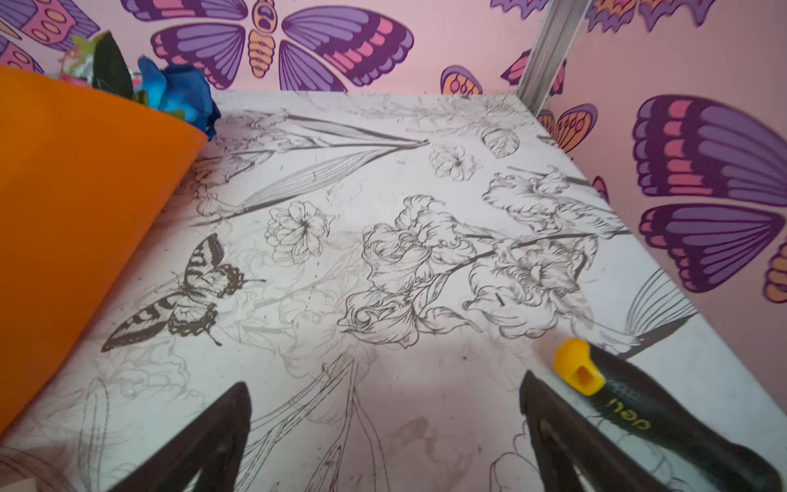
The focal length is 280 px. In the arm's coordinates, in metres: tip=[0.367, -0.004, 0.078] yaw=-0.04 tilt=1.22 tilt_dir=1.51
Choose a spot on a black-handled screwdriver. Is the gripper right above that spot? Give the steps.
Black-handled screwdriver: at (624, 393)
Spot straight below the gripper: (376, 439)
Offset right in the picture ≈ 0.123 m
Offset up in the picture ≈ 0.013 m
Picture right, in the arm's axes = (cos(yaw), sin(yaw)) = (cos(-0.04), sin(-0.04)) = (0.999, -0.040)
Picture up, in the arm's axes = (-sin(yaw), cos(yaw)) = (0.040, 0.999)
Move = offset right · picture right + offset up · picture up = 0.123 · (0.999, -0.040) + 0.013 · (0.040, 0.999) = (0.123, 0.008) m
Goal = tip + move = (0.367, -0.004) + (0.123, 0.008) = (0.490, 0.004) m
Distance to move = √(0.123² + 0.008²) = 0.123 m
Lined up (within 0.02 m)? 0.123 ≥ 0.02, so no
